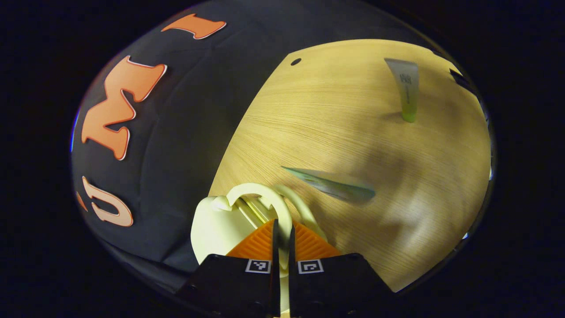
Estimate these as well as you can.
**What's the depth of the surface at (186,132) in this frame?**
I'd estimate 0.445 metres.

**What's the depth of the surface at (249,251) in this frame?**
I'd estimate 0.087 metres.

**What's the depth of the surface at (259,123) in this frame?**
I'd estimate 0.424 metres.

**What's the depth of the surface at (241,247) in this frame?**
I'd estimate 0.091 metres.

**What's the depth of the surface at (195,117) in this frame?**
I'd estimate 0.424 metres.

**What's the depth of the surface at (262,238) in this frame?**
I'd estimate 0.107 metres.

